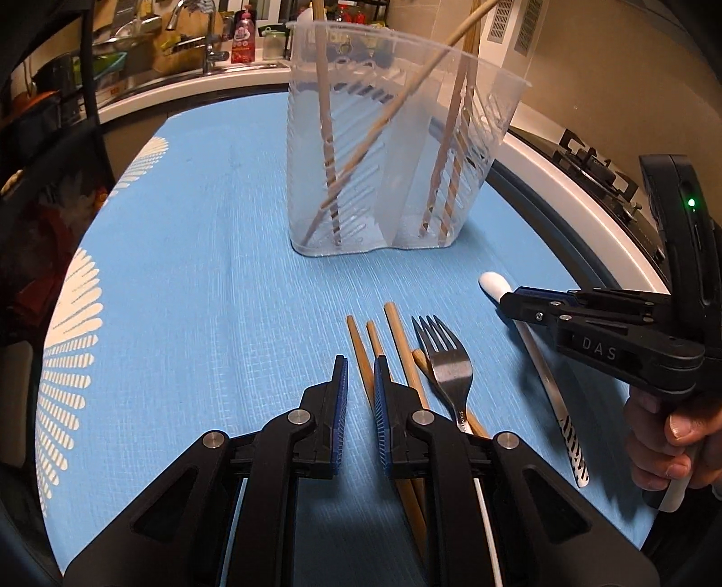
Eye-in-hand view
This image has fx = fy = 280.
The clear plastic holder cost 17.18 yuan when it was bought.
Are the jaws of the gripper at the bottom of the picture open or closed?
The jaws are open, with a gap between their tips.

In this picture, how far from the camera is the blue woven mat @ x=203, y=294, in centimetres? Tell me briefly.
15.7 cm from the camera.

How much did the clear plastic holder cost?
17.18 yuan

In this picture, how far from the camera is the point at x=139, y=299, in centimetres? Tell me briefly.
I'd estimate 14.4 cm.

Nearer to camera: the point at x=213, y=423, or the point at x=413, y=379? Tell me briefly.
I'd say the point at x=213, y=423.

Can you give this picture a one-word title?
Utensils

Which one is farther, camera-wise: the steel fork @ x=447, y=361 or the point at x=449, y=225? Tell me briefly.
The point at x=449, y=225 is further away.

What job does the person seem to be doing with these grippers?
They seem to be sorting chopsticks and other utensils with the clear plastic holder.

